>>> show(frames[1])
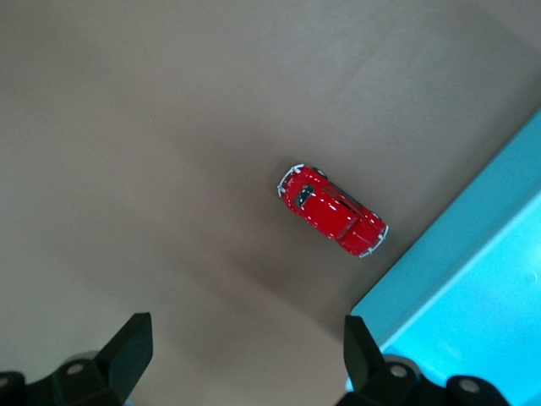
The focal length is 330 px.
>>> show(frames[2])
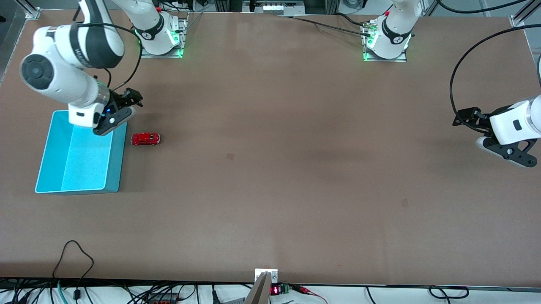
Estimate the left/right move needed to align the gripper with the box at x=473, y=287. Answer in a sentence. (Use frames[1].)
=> I need to move sideways to line up with the box at x=473, y=287, and the move is 222 millimeters right.
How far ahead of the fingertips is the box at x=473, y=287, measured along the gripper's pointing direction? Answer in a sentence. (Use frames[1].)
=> The forward offset of the box at x=473, y=287 from the gripper's fingertips along the gripper's pointing direction is 168 millimeters.
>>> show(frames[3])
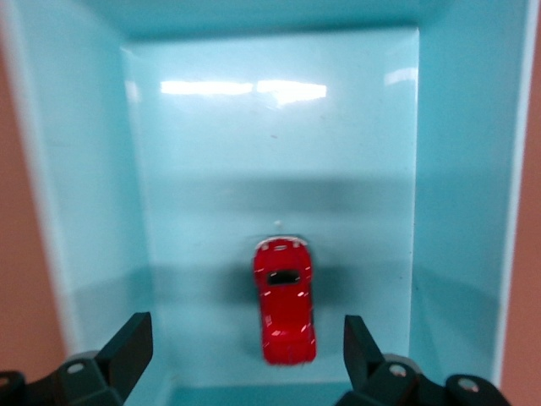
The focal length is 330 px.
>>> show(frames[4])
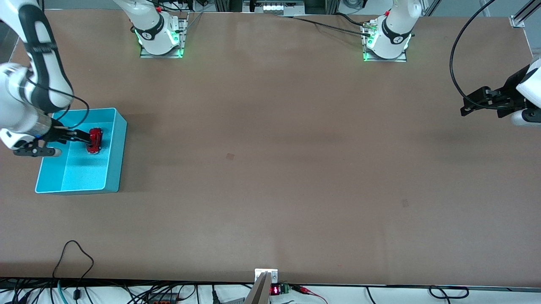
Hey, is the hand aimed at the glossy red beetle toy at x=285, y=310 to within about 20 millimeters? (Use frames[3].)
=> Nope
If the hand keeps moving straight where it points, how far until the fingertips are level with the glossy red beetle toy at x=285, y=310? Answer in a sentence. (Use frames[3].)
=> For the fingertips to be even with the glossy red beetle toy at x=285, y=310, the arm must advance 79 millimeters.
